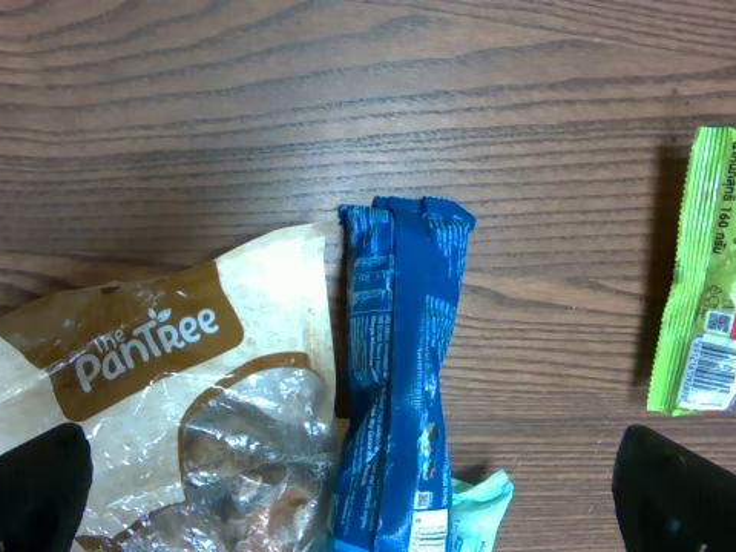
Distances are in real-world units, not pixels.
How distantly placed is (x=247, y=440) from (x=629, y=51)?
26.4 centimetres

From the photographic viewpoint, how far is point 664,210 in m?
0.27

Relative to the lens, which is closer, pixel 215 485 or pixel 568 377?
pixel 215 485

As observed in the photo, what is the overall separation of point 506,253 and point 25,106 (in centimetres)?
22.5

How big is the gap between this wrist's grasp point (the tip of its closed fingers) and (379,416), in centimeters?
10.0

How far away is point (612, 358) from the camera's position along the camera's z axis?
10.58 inches

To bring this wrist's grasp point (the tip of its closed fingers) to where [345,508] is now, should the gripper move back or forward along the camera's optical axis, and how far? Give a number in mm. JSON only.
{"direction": "forward", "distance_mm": 95}

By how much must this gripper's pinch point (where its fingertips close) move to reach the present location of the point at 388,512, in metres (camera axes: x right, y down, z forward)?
(0.013, 0.053, 0.088)

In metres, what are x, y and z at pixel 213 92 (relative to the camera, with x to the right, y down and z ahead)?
(-0.068, -0.080, 0.215)

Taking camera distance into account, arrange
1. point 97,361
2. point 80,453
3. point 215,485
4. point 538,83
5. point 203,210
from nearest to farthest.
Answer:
1. point 80,453
2. point 97,361
3. point 215,485
4. point 203,210
5. point 538,83

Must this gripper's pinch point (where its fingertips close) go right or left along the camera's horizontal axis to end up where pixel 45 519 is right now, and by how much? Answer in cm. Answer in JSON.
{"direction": "left", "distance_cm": 4.9}

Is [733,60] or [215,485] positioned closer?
[215,485]

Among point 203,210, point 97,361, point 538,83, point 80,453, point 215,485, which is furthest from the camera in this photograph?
point 538,83

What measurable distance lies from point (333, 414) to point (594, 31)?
0.743 feet

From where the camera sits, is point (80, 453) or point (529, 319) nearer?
point (80, 453)

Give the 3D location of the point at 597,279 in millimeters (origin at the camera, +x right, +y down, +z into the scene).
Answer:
(119, 2, 263)

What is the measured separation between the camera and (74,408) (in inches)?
6.67

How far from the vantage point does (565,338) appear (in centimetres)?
26.1

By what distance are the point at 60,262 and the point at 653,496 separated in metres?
0.22

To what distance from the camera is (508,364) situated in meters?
0.26

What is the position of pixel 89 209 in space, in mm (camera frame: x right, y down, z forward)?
(-119, -29, 207)

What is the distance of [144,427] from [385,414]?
0.09 m

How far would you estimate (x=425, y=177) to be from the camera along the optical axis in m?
0.24

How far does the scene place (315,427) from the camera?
210 millimetres

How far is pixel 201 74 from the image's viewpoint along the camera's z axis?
214 mm

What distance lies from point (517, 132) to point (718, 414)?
0.649 feet

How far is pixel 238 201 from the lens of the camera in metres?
0.22
